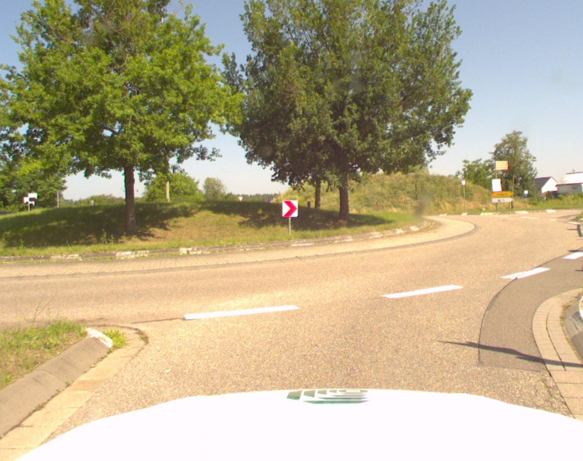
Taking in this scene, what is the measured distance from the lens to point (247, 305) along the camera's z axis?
7263 millimetres

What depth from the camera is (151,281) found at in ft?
32.0

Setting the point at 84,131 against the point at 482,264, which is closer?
the point at 482,264

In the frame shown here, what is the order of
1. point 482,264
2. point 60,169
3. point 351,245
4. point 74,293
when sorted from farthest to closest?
1. point 351,245
2. point 60,169
3. point 482,264
4. point 74,293

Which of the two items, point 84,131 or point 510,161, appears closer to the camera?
point 84,131

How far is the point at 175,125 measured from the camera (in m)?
13.7

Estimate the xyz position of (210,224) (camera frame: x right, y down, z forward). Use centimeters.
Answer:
(-277, -23, 1762)

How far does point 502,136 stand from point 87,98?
30.1 m

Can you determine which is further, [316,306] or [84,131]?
[84,131]

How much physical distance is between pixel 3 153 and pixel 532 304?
14608 mm

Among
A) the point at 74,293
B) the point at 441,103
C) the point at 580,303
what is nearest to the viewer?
the point at 580,303

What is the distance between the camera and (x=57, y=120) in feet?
42.4

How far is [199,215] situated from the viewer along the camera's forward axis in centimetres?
1866

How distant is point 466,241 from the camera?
49.3 feet

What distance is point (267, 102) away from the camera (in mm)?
20063

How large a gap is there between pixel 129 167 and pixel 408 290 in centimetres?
1118

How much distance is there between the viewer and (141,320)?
6.59 m

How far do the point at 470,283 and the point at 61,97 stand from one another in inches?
431

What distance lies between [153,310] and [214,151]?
412 inches

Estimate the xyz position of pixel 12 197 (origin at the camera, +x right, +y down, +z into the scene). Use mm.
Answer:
(-41092, -5021, 76278)

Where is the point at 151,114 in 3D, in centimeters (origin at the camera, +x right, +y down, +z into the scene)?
(-405, -338, 1466)

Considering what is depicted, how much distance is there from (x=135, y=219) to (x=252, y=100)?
5.64 metres

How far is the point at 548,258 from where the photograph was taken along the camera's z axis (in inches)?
429
